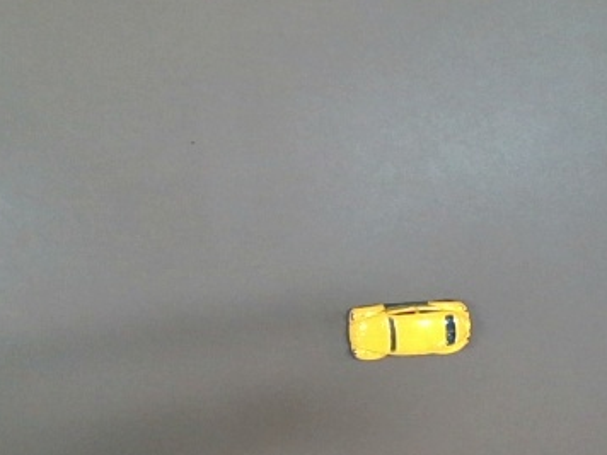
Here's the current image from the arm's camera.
required jaw opening for the yellow beetle car: 4.5 centimetres
the yellow beetle car span: 10.6 centimetres
